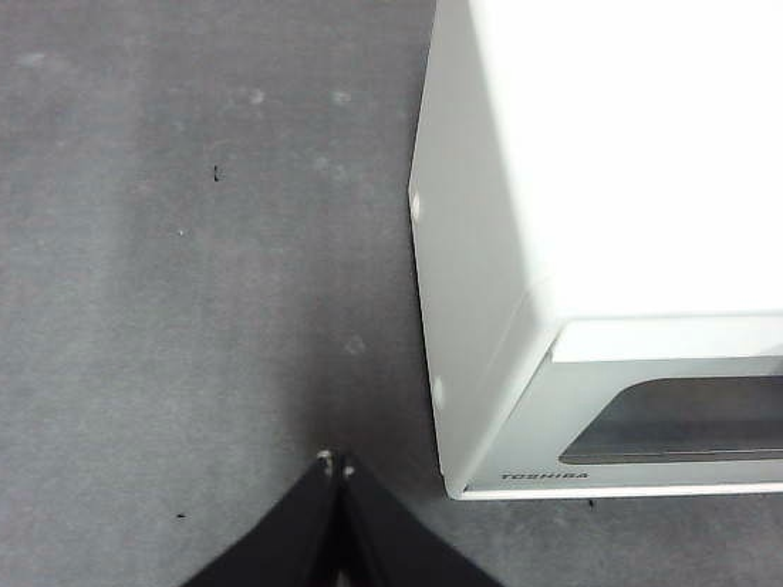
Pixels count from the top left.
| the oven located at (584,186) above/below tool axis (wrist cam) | Up by 47 millimetres |
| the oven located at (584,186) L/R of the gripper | Right |
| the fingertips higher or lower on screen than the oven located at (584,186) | Lower |
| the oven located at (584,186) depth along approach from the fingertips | 89 millimetres |
